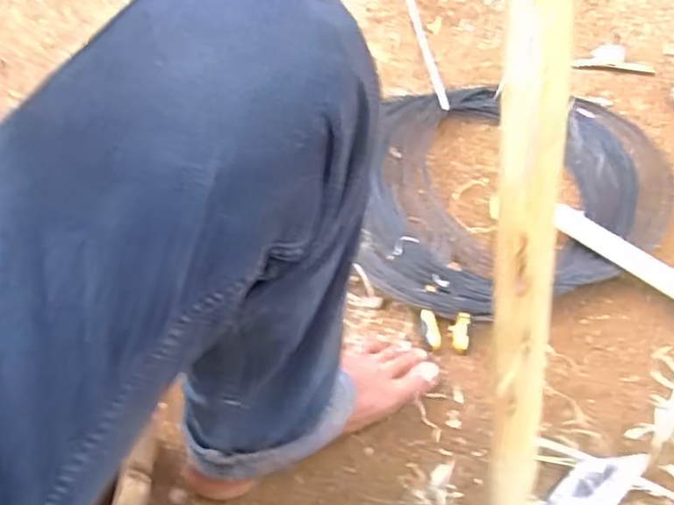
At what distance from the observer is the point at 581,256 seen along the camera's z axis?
72.7 cm

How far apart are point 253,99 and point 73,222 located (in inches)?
3.80

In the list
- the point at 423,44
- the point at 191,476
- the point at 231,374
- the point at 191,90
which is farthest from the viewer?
the point at 423,44

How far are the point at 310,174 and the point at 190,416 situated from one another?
11.49 inches

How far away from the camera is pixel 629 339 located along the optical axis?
0.705 meters

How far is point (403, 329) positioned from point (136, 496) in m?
0.288

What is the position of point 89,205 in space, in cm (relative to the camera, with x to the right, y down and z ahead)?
(-10.4, -2.0, 31.9)

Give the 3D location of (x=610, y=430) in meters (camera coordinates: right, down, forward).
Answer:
(0.266, 0.174, 0.642)

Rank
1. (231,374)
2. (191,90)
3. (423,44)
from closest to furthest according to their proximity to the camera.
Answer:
1. (191,90)
2. (231,374)
3. (423,44)

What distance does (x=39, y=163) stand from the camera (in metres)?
0.326

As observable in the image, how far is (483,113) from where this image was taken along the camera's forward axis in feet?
2.874

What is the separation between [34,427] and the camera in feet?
1.215

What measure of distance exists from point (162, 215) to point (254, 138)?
0.053m

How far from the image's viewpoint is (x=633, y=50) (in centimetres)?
93.5

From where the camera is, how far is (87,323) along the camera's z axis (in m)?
0.342

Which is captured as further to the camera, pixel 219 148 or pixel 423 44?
pixel 423 44

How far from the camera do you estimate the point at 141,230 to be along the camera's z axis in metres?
0.319

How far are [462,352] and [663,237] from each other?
0.283 metres

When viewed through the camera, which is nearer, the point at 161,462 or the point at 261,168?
the point at 261,168

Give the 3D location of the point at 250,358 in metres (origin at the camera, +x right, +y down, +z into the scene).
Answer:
(-0.053, 0.068, 0.456)

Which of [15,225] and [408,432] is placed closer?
[15,225]

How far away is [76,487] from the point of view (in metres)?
0.397

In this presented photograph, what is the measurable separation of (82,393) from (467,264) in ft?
1.496
